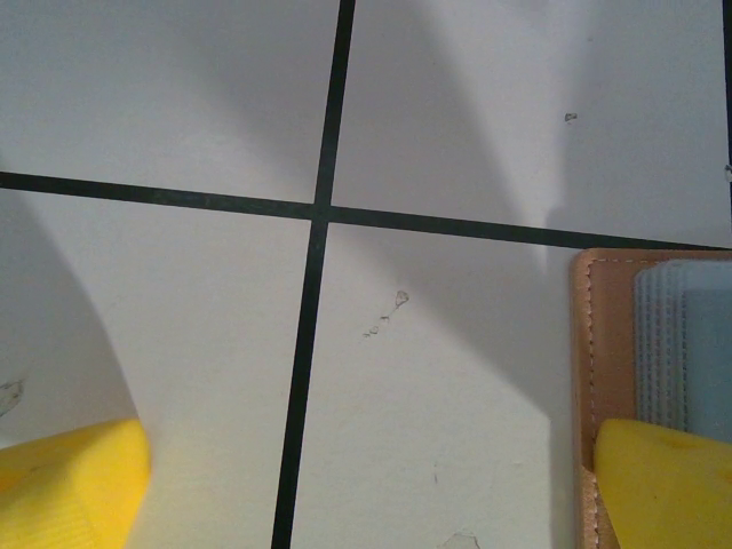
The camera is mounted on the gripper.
1. I'd like to know the distance between the card holder at (606,343) and the surface at (347,180).
a) 4.5 cm
b) 6.8 cm
b
2. Please report the distance between the lens and the card holder at (606,343).
a) 9.6 cm
b) 21.0 cm
a
3. Say whether the surface at (345,517) is located less than 3.9 cm from the camera that shot this.
a) Yes
b) No
b
4. What depth would a depth sensor at the camera report for the surface at (26,359)?
a) 9.8 cm
b) 5.6 cm
a
